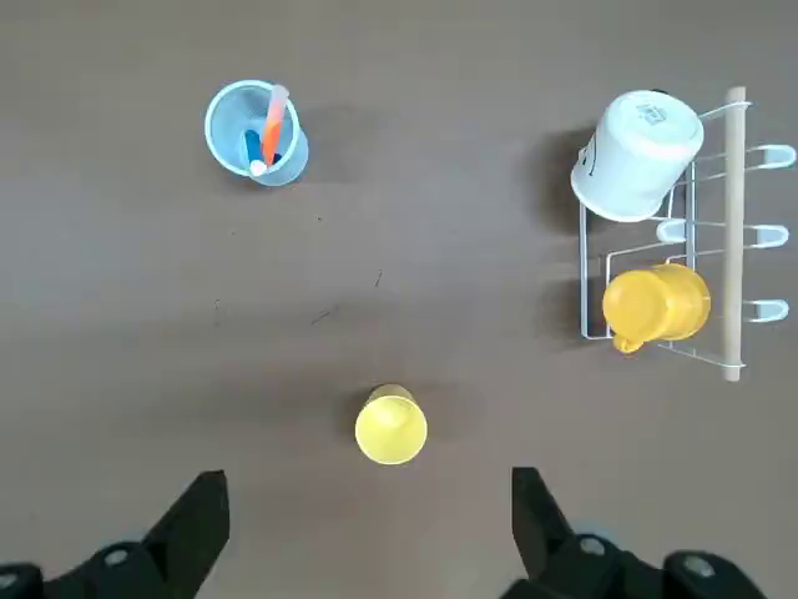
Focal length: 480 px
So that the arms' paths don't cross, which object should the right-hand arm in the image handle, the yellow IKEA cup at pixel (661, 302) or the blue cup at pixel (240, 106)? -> the yellow IKEA cup
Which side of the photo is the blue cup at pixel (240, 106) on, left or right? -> left
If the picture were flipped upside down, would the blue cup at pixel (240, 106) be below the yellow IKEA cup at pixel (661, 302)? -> yes
